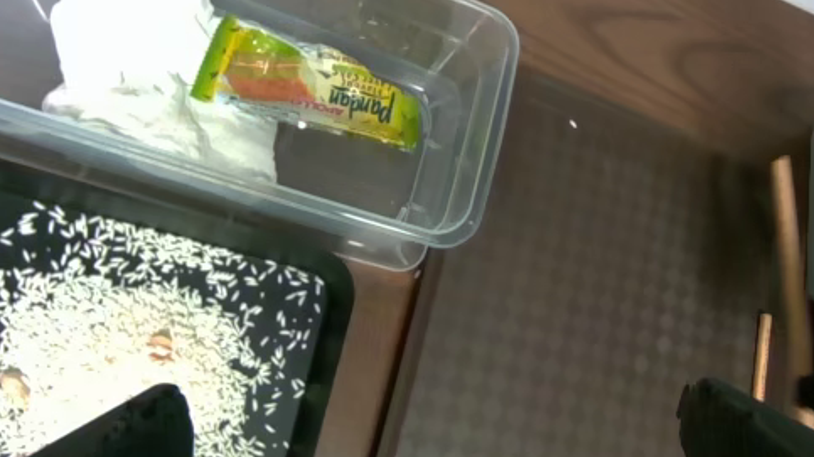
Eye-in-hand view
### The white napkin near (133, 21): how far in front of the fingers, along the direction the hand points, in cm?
24.5 centimeters

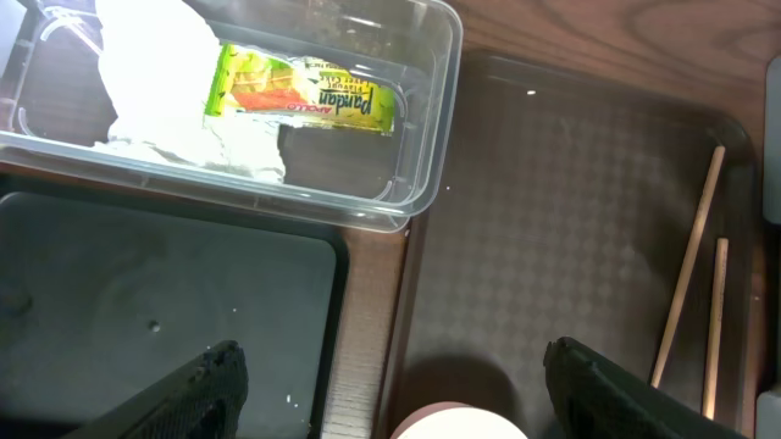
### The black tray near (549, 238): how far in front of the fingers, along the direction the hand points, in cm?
22.6 centimeters

